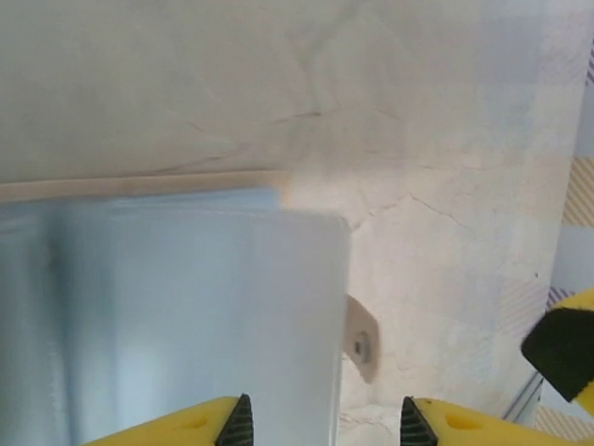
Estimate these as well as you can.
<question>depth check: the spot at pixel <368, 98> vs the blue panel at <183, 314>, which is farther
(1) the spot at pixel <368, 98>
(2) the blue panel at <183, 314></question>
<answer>1</answer>
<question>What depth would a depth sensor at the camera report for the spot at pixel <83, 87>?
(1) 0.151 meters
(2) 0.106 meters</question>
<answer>2</answer>
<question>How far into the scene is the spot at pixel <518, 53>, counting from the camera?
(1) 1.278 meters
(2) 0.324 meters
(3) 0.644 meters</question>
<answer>2</answer>
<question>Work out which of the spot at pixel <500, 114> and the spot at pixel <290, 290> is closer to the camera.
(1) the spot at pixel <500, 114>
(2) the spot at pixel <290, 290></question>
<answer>2</answer>
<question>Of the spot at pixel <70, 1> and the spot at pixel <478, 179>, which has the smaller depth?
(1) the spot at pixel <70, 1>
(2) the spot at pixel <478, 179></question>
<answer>1</answer>
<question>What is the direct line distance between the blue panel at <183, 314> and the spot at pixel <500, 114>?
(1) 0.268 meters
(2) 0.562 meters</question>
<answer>1</answer>
